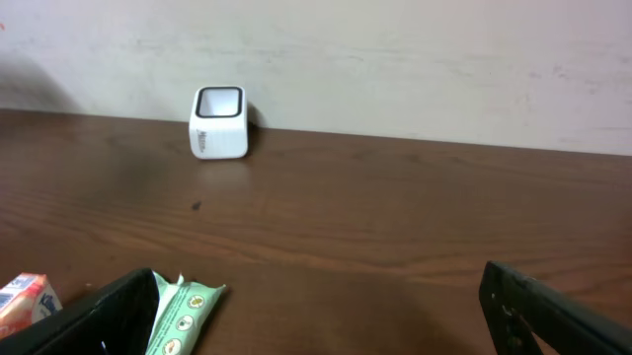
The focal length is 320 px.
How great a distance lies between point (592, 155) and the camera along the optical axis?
1.811 ft

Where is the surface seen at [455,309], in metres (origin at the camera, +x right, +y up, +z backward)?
(0.125, -0.117, -0.280)

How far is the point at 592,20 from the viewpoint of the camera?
46.4 cm

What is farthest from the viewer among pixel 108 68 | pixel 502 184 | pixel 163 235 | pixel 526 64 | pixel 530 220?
pixel 108 68

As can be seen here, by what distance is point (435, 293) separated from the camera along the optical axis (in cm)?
29.4

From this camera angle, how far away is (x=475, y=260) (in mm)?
330

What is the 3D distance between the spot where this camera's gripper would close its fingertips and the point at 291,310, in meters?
0.200

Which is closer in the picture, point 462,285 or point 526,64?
point 462,285

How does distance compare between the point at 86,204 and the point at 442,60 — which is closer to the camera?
the point at 86,204

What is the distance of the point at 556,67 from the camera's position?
501mm

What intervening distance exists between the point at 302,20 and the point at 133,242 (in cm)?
40.8

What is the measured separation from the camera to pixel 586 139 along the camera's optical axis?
550 millimetres

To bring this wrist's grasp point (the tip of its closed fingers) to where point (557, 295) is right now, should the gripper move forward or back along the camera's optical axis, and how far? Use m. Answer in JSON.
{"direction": "back", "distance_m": 0.023}

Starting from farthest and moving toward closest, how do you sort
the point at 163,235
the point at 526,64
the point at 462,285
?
the point at 526,64 → the point at 163,235 → the point at 462,285

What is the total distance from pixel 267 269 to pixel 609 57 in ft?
1.944

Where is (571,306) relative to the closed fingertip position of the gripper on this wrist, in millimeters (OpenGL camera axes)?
(55, 7, 28)

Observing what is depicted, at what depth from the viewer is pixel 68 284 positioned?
0.967 feet

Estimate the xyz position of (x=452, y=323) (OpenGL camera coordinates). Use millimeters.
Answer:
(117, -124, -267)

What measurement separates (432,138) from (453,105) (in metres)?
0.070

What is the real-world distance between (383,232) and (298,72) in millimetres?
331

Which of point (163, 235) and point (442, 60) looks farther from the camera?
point (442, 60)

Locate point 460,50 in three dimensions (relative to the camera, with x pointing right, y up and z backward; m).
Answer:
(0.235, 0.200, -0.507)

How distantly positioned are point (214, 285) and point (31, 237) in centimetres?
22.7

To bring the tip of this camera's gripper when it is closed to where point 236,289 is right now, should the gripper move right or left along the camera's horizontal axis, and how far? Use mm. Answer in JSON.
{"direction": "left", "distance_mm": 70}

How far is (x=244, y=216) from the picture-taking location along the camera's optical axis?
38.6cm

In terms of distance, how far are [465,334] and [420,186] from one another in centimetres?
22.5

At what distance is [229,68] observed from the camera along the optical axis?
0.575 m
